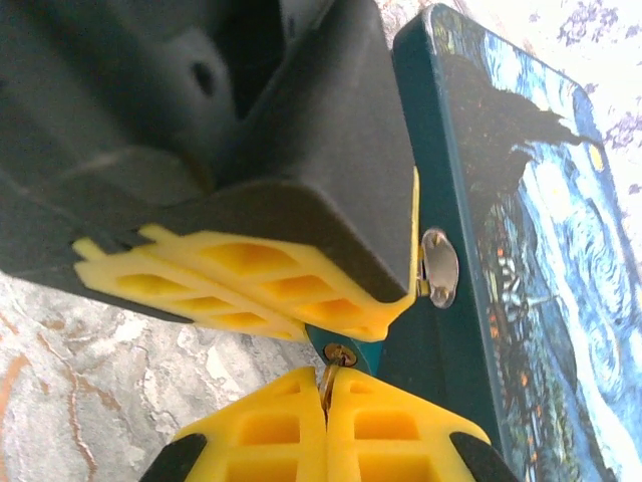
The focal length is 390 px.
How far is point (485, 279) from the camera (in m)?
0.10
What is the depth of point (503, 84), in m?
0.14
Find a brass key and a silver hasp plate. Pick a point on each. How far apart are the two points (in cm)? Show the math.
Brass key: at (332, 374), depth ~ 8.7 cm
Silver hasp plate: at (439, 265), depth ~ 10.2 cm
Difference across the image ~ 3.7 cm
Depth difference = 10.2 - 8.7 = 1.5 cm
Distance = sqrt(difference across the image**2 + depth difference**2) = sqrt(3.7**2 + 1.5**2) = 4.0 cm
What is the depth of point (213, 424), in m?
0.07
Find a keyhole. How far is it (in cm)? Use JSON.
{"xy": [340, 354], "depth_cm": 9.5}
